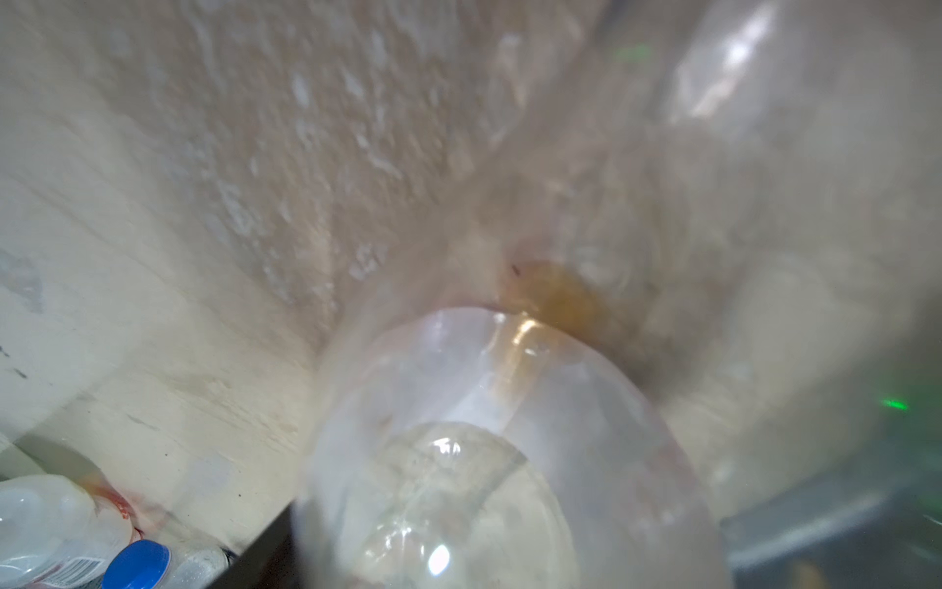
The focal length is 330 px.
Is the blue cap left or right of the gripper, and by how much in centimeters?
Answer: left 22.5 cm
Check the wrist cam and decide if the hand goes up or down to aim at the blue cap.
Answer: down
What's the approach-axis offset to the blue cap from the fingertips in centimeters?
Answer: 6.5 cm
